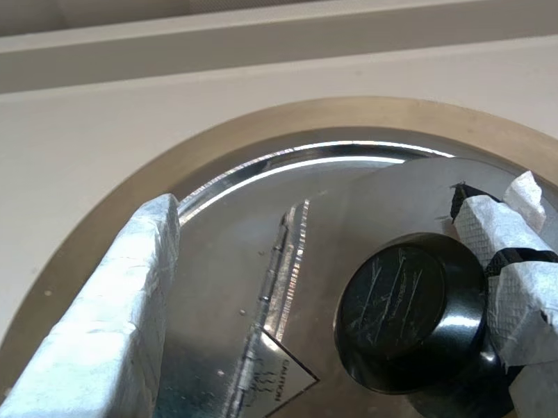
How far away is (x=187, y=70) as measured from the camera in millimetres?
264

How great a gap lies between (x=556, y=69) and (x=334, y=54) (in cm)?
11.9

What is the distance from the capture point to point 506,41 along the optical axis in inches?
10.08

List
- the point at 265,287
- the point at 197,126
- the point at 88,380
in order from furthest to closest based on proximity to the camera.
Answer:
1. the point at 197,126
2. the point at 265,287
3. the point at 88,380

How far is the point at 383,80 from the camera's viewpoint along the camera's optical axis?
9.80 inches

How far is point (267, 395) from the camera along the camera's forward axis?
157 mm

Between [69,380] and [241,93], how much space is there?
0.676 feet

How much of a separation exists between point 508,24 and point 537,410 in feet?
0.77

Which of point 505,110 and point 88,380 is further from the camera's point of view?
point 505,110

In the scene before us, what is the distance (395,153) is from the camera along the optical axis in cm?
21.3

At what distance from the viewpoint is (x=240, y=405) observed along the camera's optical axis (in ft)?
0.51

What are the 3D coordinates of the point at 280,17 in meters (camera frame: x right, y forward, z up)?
(0.001, 0.246, 0.104)

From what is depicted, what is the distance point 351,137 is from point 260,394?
125mm

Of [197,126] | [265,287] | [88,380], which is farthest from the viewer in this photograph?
[197,126]

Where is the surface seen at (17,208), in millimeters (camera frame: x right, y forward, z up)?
(-126, 217, 0)

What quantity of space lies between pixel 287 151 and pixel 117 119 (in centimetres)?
10.1

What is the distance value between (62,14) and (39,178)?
104mm

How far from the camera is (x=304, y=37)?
0.826 ft

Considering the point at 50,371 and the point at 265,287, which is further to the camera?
the point at 265,287

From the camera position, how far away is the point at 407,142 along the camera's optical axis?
0.21 meters

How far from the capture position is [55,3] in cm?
25.8

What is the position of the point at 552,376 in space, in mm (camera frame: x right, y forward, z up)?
(45, 73, -28)
